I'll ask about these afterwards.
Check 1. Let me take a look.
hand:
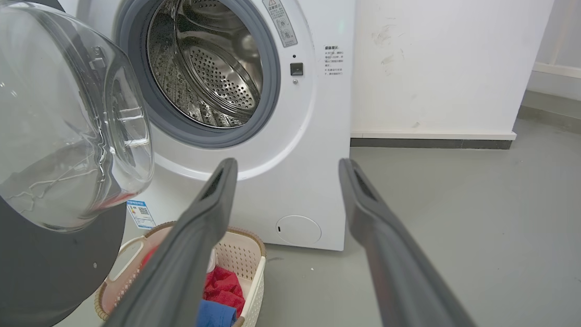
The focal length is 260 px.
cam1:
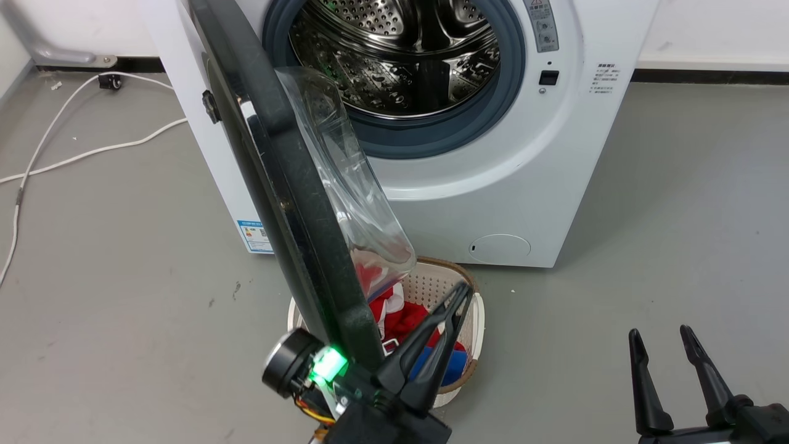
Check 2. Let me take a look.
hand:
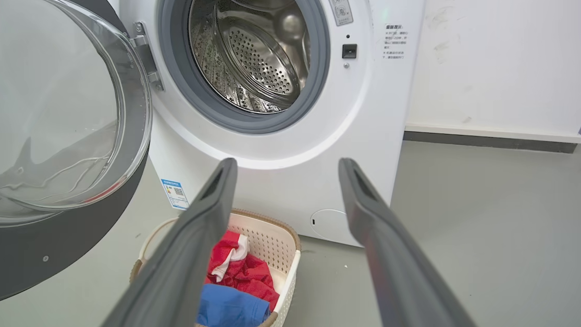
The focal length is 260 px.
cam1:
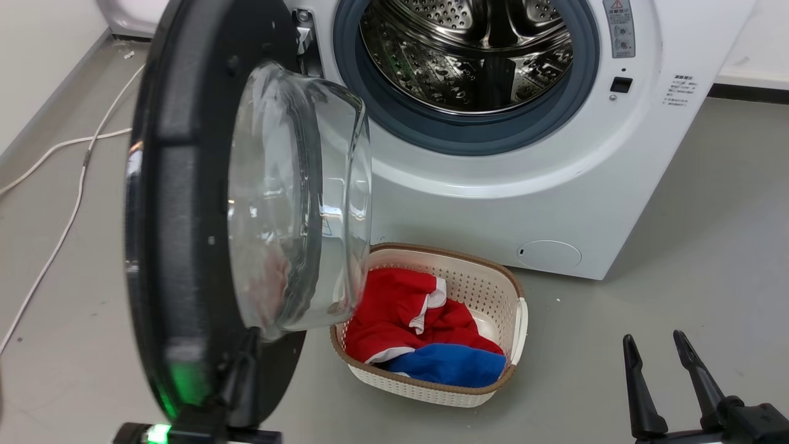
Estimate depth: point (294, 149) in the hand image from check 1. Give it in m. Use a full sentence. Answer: Point (294, 149) in the hand image from check 1 is at a depth of 0.519 meters.
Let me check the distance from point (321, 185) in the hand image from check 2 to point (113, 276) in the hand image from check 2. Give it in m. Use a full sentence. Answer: The segment joining point (321, 185) in the hand image from check 2 and point (113, 276) in the hand image from check 2 has a length of 0.584 meters.
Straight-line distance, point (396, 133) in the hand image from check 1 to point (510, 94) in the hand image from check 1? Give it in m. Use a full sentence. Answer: Going straight from point (396, 133) in the hand image from check 1 to point (510, 94) in the hand image from check 1 covers 0.420 meters.
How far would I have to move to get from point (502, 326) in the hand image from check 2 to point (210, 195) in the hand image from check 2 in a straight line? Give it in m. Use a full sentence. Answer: A straight line from point (502, 326) in the hand image from check 2 to point (210, 195) in the hand image from check 2 would be 0.681 meters long.
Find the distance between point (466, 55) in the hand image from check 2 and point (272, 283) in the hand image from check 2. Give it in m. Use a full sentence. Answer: The straight-line distance between point (466, 55) in the hand image from check 2 and point (272, 283) in the hand image from check 2 is 0.931 meters.
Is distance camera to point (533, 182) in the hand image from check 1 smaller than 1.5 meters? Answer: yes
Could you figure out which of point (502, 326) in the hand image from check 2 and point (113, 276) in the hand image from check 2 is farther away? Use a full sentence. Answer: Of point (502, 326) in the hand image from check 2 and point (113, 276) in the hand image from check 2, the one with the larger depth is point (113, 276) in the hand image from check 2.
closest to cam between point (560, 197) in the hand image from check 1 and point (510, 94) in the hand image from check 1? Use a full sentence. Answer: Checking point (560, 197) in the hand image from check 1 against point (510, 94) in the hand image from check 1, the one with less depth is point (560, 197) in the hand image from check 1.
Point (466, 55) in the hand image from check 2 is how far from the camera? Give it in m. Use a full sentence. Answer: Point (466, 55) in the hand image from check 2 sits 0.845 meters from the camera.
